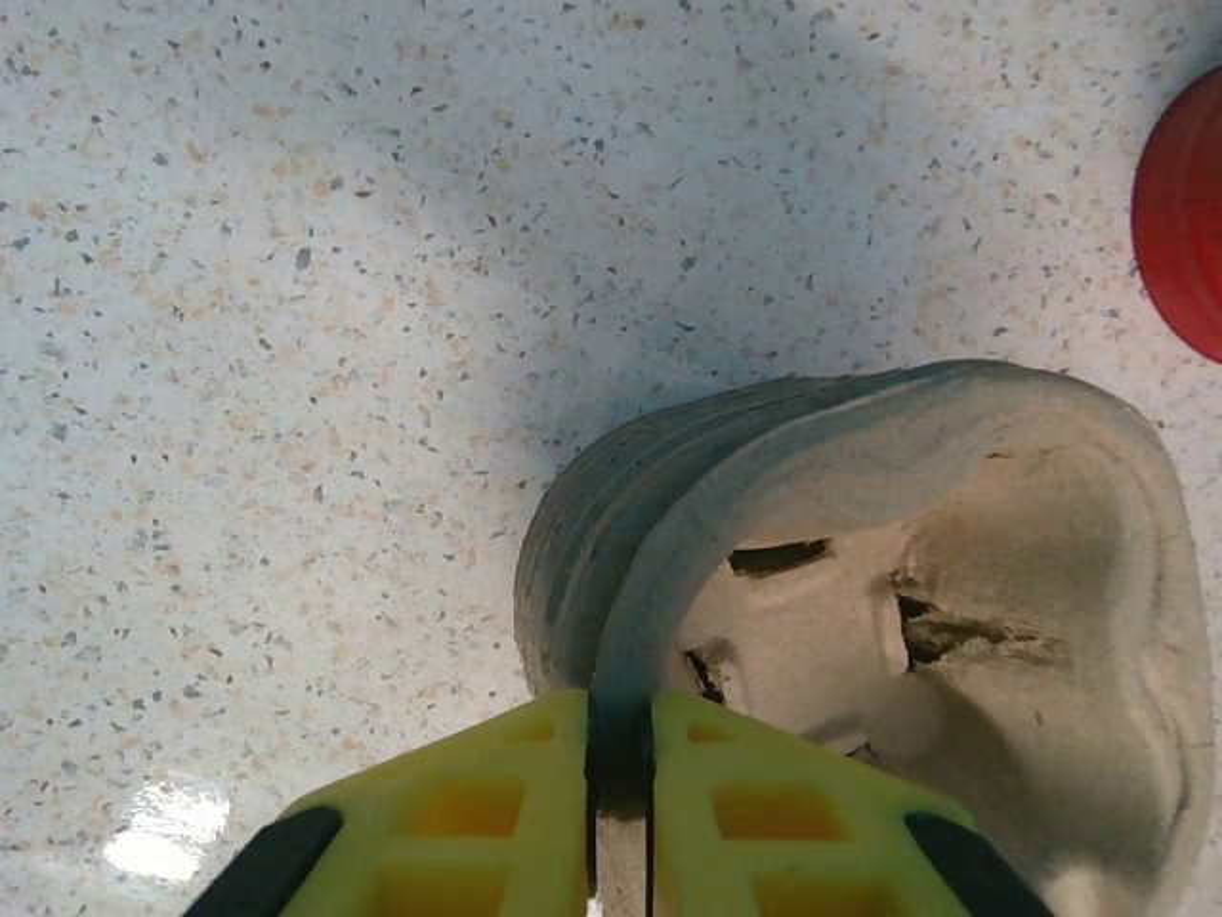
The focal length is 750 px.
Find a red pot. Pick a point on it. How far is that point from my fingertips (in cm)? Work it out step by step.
Where the fingertips would meet: at (621, 730), depth ≈ 9.3 cm
Red pot: at (1184, 213), depth ≈ 19.8 cm
Ahead = object depth − fingertip depth = 19.8 − 9.3 = 10.5 cm
Right of the fingertips ≈ 15.3 cm
Down from the fingertips ≈ -10.0 cm
Total distance = √(ahead² + right² + down²) = √(10.5² + 15.3² + (-10.0)²) = 21.1 cm
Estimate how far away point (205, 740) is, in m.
0.18
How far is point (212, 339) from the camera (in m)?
0.18
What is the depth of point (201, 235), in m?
0.17
